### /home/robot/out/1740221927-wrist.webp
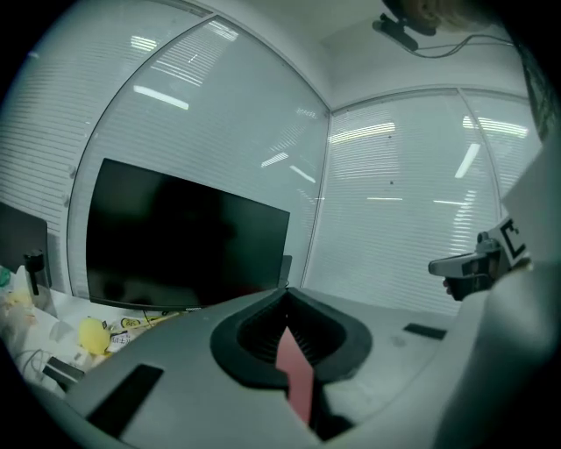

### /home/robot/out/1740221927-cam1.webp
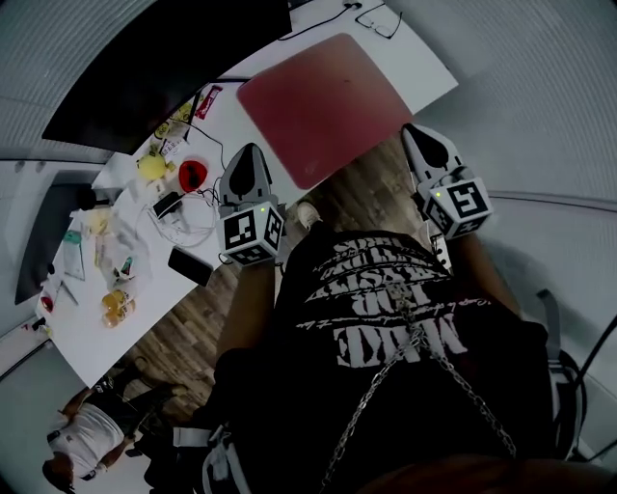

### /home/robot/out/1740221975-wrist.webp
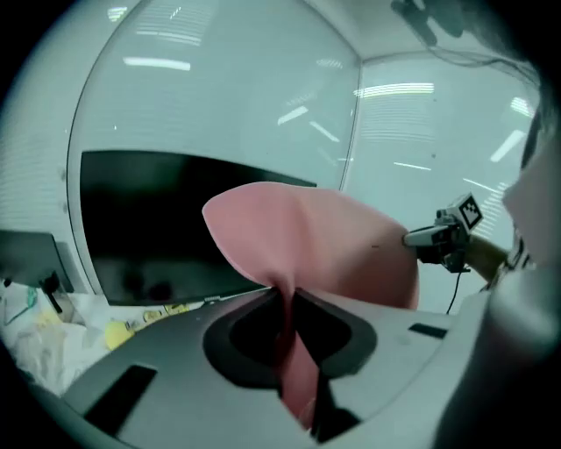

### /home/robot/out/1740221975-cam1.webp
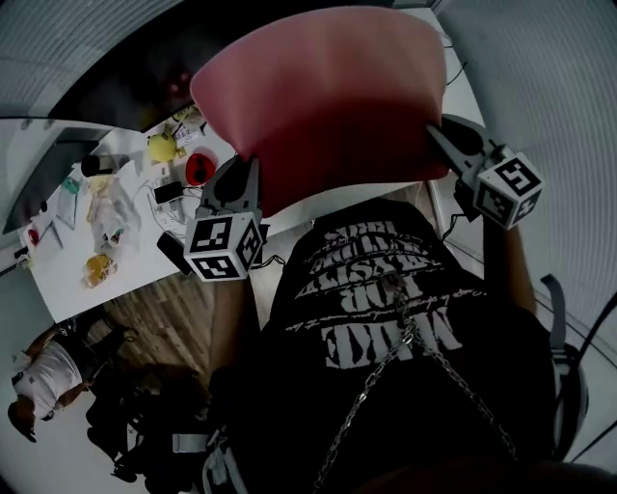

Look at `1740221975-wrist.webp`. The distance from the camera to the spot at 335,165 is 71.4 cm.
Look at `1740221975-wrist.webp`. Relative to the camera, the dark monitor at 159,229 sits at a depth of 21.4 cm.
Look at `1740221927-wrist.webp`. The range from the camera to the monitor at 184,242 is 29.5 cm.
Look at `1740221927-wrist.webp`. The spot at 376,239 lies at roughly 66.7 cm from the camera.
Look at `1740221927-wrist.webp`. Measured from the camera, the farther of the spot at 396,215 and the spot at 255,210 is the spot at 396,215.
